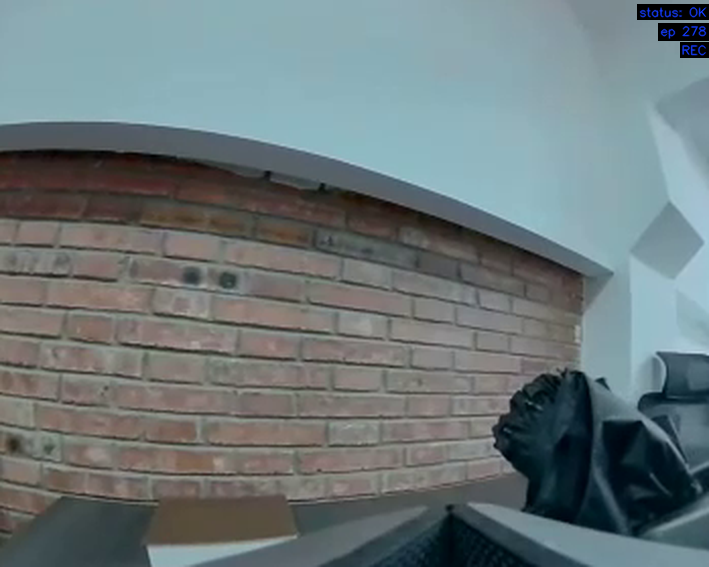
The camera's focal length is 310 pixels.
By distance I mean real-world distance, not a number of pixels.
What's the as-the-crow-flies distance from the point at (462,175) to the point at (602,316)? 65.0 cm
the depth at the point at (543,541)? 5.3 cm
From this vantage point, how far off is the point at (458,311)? 71.8 cm
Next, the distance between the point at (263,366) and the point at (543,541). 58.9 cm
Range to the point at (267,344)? 60.0 cm
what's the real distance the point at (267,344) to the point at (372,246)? 30.5 cm
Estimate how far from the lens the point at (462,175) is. 63.3 cm
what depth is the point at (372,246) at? 69.8 cm
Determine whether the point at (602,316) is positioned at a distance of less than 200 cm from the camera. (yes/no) yes
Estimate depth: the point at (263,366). 58.9 cm
